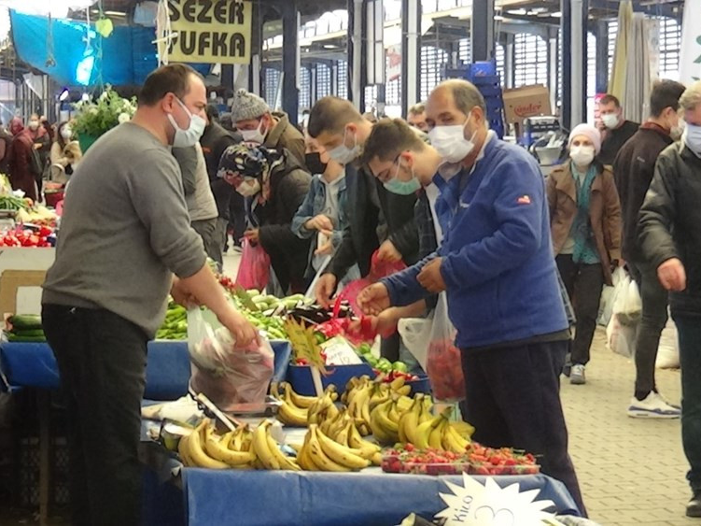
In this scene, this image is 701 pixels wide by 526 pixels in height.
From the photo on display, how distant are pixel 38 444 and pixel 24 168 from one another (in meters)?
16.6

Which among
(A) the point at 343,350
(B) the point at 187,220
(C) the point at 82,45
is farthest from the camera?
(C) the point at 82,45

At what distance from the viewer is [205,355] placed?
5.16 meters

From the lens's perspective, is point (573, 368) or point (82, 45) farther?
point (82, 45)

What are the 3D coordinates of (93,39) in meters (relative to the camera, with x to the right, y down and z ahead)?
(-3.44, -2.99, 19.30)

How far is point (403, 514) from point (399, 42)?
21.1 metres

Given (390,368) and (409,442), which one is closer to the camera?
(409,442)

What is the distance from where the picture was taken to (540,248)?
470cm

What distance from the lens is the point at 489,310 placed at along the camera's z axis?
465 cm

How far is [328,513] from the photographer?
3884mm

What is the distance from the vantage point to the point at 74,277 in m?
4.63

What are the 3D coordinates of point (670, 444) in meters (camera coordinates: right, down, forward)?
(1.82, 1.03, 8.13)

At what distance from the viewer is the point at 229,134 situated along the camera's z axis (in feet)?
34.5

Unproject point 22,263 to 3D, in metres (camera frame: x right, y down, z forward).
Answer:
(-1.82, 0.01, 7.99)

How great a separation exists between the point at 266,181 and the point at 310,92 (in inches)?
1407

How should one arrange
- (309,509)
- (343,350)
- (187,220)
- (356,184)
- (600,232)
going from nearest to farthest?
(309,509), (187,220), (343,350), (356,184), (600,232)

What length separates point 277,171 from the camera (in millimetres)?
7996

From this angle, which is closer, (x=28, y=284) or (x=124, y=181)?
(x=124, y=181)

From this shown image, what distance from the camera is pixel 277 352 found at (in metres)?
5.86

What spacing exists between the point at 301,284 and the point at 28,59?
1444 cm

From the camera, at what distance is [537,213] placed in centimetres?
463

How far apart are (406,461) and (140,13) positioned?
21.1 m

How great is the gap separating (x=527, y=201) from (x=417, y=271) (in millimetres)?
580
